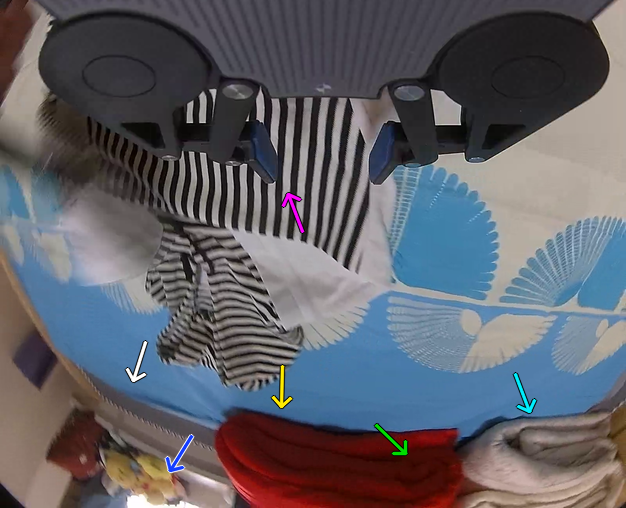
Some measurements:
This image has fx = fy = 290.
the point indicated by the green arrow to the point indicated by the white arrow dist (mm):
789
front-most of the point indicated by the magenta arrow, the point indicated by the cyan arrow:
point indicated by the magenta arrow
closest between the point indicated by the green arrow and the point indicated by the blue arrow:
point indicated by the green arrow
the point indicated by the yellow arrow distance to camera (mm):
576
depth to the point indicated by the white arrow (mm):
698
